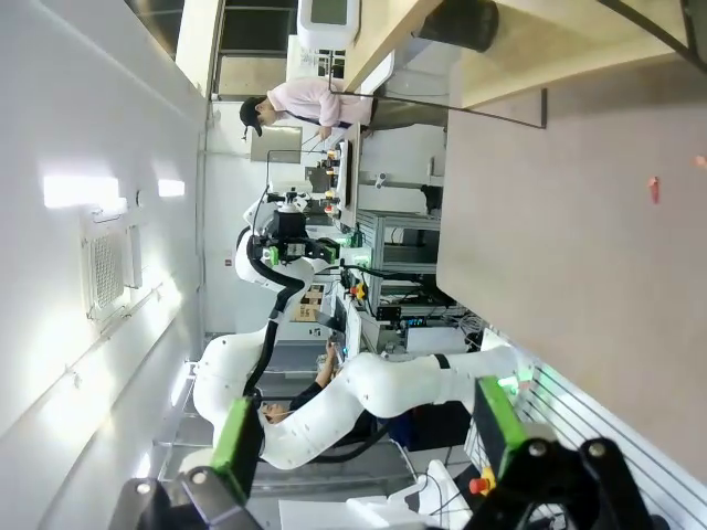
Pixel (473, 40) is 7.4 in above the table.
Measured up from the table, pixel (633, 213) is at 0.0 in.
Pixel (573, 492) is 13.8 in above the table.
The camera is 16.7 in above the table.
